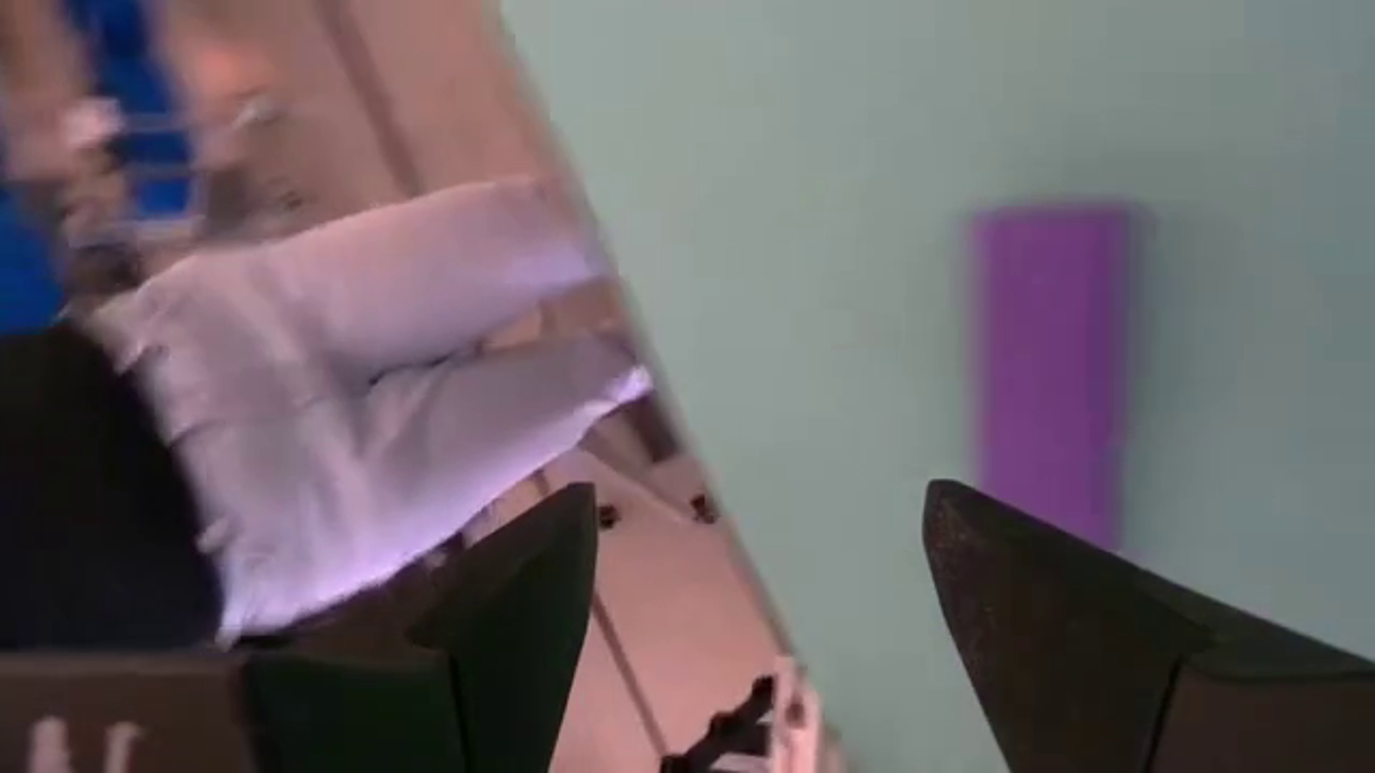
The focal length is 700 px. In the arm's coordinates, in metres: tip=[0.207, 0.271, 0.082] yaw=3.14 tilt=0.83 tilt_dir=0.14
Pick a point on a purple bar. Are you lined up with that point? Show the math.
Purple bar: at (1055, 368)
Going straight down, the gripper lands at: (985, 372)
Gap right in the picture ≈ 0.018 m
Gap up in the picture ≈ 0.011 m
Picture right, in the arm's axes = (cos(yaw), sin(yaw)) = (cos(3.14), sin(3.14)) = (-1.000, 0.002)
Picture up, in the arm's axes = (-sin(yaw), cos(yaw)) = (-0.002, -1.000)
Move = gap right × picture right + gap up × picture up = 0.018 × (-1.000, 0.002) + 0.011 × (-0.002, -1.000) = (-0.018, -0.011) m
Goal = tip + move = (0.207, 0.271) + (-0.018, -0.011) = (0.189, 0.260) m
Length of the move = √((-0.018)² + (-0.011)²) = 0.021 m
Lined up (within 0.02 m)? 0.021 ≥ 0.02, so no
